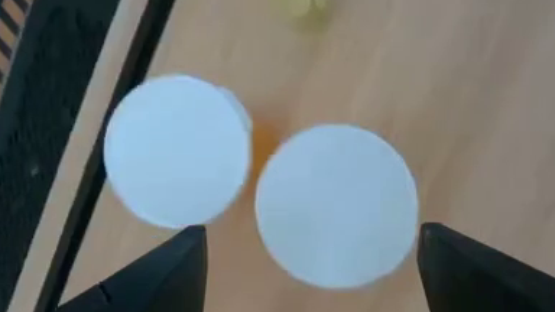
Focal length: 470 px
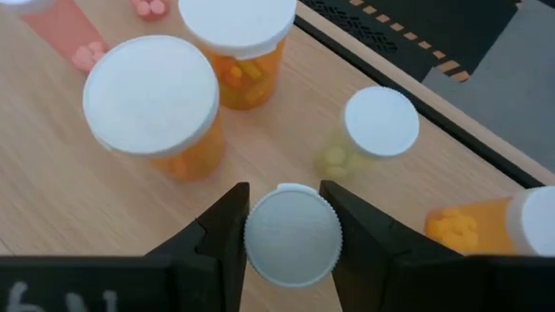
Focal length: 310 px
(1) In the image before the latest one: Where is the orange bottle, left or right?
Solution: Left
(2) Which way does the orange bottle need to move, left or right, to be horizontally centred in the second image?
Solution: Left
